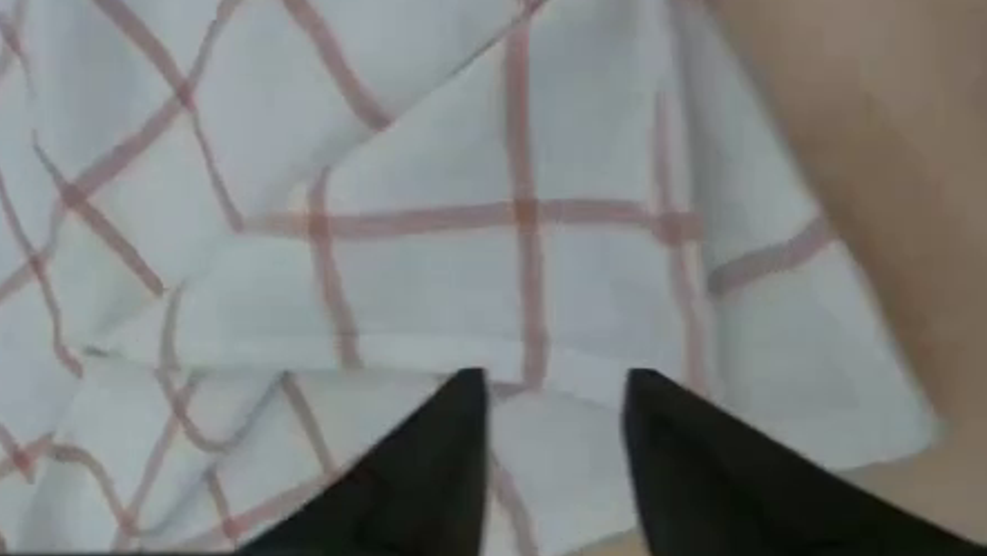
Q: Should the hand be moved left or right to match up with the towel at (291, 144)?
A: left
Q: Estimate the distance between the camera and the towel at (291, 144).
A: about 22.6 centimetres
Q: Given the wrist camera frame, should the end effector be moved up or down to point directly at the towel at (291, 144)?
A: up
